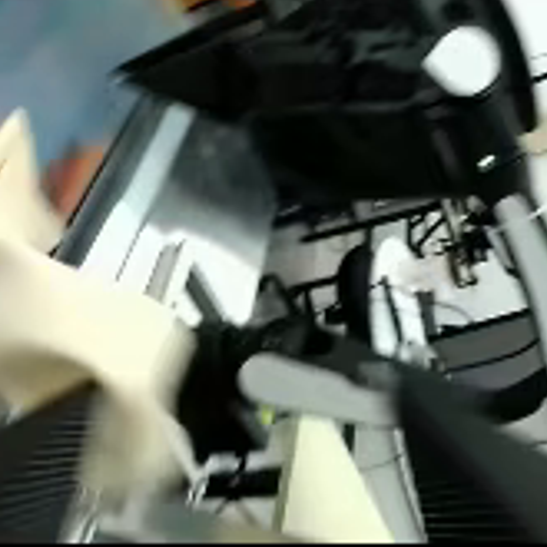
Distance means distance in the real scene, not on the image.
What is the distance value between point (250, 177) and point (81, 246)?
460 millimetres

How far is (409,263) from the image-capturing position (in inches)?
75.46

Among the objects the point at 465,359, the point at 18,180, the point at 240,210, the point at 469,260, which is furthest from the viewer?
the point at 469,260

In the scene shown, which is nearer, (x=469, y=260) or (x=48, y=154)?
(x=48, y=154)

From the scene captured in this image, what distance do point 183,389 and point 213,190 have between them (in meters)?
0.355

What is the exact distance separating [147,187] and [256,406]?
271 mm

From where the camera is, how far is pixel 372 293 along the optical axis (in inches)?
64.32

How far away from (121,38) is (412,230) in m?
2.432

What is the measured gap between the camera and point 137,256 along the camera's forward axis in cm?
79.1

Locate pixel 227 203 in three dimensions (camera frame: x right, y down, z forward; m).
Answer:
(-0.061, -0.091, 1.039)

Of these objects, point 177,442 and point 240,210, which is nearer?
point 177,442

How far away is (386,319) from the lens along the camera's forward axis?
5.466ft

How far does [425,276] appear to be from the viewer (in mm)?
1891

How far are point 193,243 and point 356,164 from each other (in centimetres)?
74.6

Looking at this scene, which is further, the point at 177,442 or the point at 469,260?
the point at 469,260

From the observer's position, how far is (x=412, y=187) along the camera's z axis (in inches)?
61.48

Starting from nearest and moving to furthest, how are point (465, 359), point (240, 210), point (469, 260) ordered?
point (240, 210)
point (465, 359)
point (469, 260)

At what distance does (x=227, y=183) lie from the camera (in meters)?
1.056

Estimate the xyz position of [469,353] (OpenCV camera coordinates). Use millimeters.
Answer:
(377, 154, 1557)

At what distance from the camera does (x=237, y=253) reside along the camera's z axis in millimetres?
1030

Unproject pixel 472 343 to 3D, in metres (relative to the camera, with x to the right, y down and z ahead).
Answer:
(0.379, 0.133, 1.538)

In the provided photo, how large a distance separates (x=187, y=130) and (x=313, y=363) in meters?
0.404

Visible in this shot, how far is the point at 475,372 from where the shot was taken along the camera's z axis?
1639 mm
